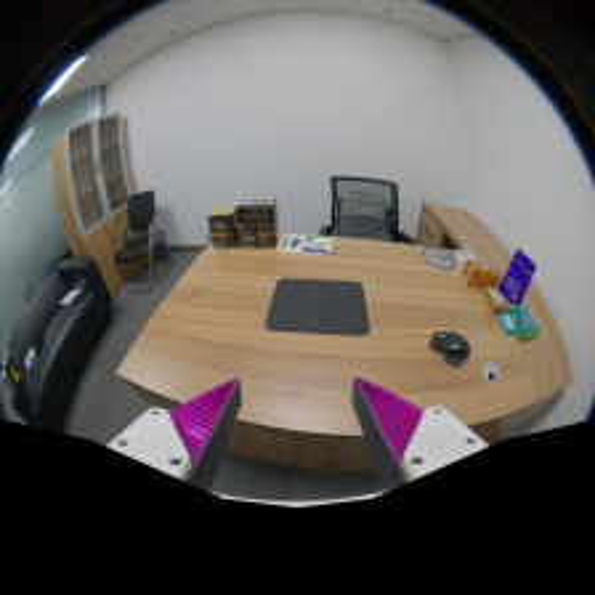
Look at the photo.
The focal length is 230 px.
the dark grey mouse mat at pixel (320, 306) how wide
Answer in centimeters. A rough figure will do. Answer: Probably around 26 cm.
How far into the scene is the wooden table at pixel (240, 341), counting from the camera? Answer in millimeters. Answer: It's roughly 536 mm from the lens.
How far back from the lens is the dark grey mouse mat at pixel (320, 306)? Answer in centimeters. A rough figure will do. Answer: 62 cm.
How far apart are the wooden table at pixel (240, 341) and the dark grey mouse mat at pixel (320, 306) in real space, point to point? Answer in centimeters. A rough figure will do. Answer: That's roughly 23 cm.
